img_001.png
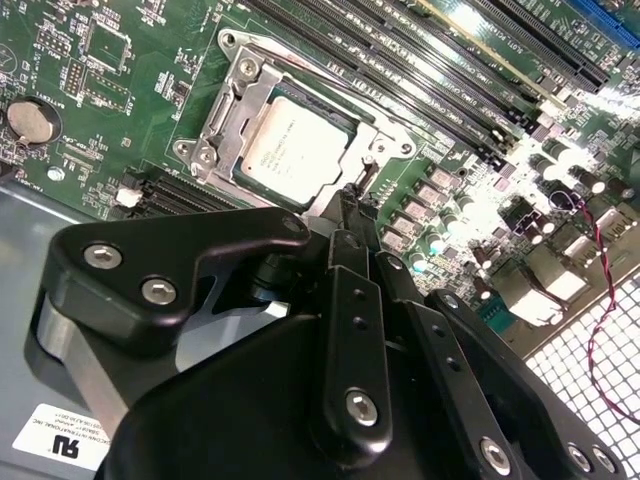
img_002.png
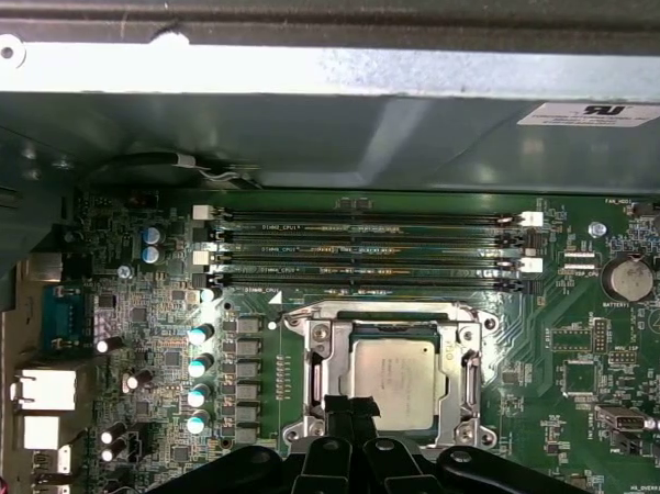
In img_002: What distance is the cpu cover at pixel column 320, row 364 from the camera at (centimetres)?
Around 20.5 cm.
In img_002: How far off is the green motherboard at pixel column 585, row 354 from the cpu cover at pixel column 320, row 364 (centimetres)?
Around 12.9 cm.
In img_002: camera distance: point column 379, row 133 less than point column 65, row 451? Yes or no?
Yes.
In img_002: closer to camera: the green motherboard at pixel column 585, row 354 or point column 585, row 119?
Point column 585, row 119.
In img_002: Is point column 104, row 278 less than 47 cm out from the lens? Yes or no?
Yes.
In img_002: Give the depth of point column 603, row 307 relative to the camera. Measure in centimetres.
Around 21.1 cm.
